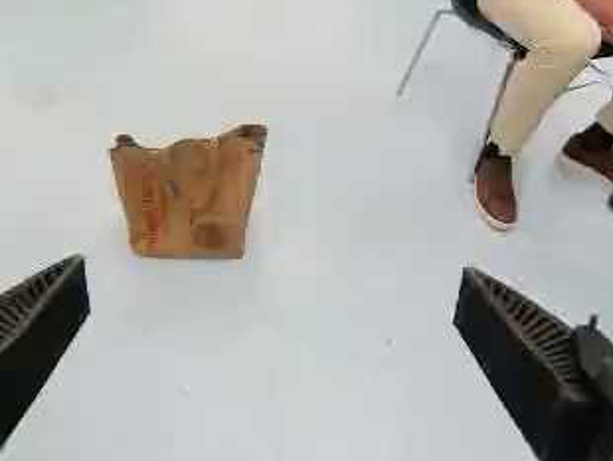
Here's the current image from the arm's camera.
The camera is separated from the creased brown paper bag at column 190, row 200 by 1089 mm.
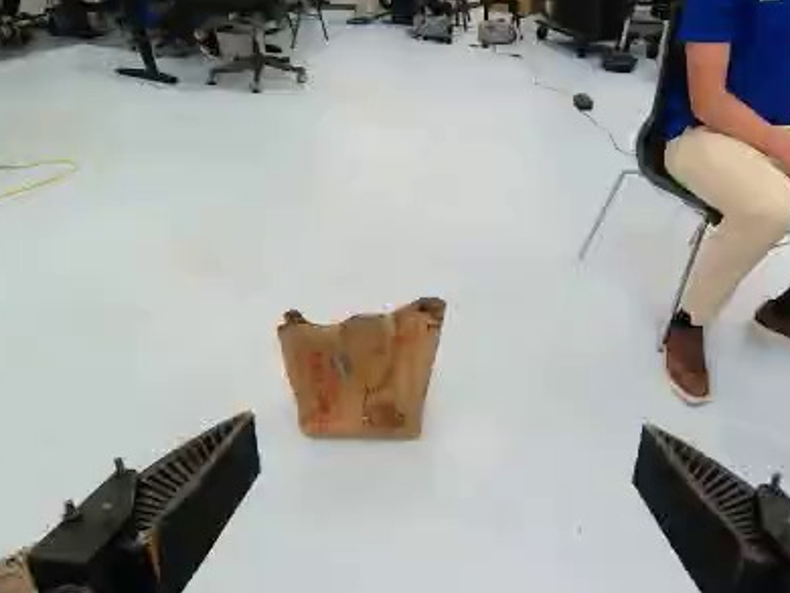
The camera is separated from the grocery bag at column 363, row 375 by 1038 mm.
